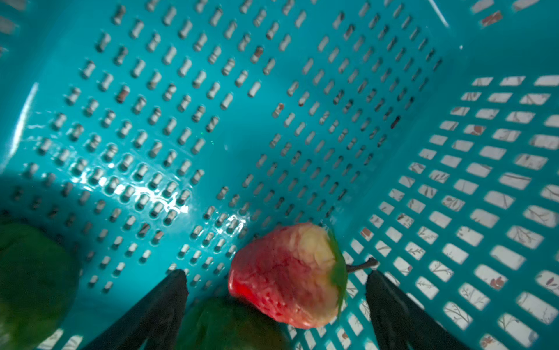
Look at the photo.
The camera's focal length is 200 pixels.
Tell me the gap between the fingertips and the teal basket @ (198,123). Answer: About 3.6 in.
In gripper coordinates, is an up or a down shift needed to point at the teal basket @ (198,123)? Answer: Up.
